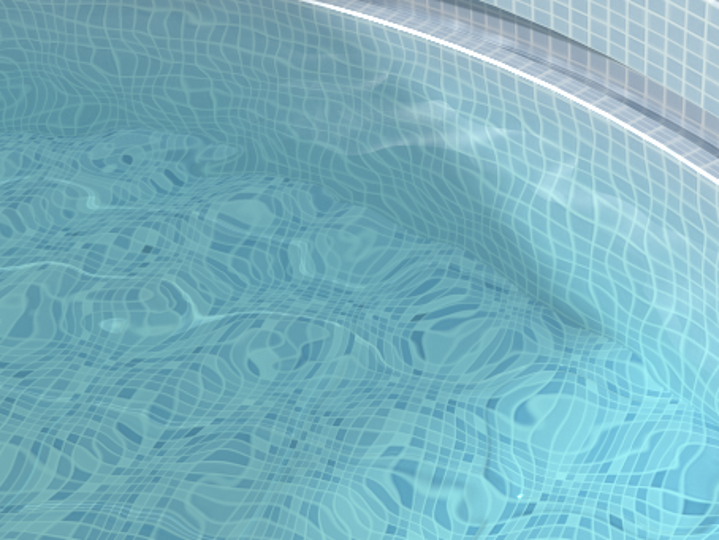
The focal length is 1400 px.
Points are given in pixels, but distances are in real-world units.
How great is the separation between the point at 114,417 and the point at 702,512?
851mm

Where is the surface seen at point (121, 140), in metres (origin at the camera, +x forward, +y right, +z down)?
(2.69, -0.44, -0.24)

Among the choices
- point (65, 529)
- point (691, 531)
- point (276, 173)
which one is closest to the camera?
point (691, 531)

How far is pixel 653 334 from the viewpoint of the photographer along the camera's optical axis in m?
2.09

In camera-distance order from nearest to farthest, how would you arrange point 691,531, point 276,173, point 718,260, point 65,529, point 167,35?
1. point 691,531
2. point 65,529
3. point 718,260
4. point 276,173
5. point 167,35

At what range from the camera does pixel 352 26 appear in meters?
2.97

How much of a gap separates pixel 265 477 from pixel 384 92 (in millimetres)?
1024

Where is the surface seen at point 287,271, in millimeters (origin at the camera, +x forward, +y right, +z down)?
(2311, -115, 3)

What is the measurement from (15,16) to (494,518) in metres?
1.81

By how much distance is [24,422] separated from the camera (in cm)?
209

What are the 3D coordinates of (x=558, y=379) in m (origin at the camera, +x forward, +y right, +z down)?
(2.04, 0.29, 0.16)

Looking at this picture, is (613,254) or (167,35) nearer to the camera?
(613,254)

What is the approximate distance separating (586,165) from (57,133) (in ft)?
3.30

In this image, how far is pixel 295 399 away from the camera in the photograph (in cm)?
206

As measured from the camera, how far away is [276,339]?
2178 millimetres

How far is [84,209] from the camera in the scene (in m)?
2.51

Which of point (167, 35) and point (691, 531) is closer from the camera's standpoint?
point (691, 531)

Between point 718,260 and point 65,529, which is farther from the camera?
point 718,260

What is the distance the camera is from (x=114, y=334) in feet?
7.31

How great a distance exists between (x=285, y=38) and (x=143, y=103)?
348 millimetres

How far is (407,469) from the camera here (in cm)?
193

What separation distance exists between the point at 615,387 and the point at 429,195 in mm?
581

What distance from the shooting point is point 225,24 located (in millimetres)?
3021
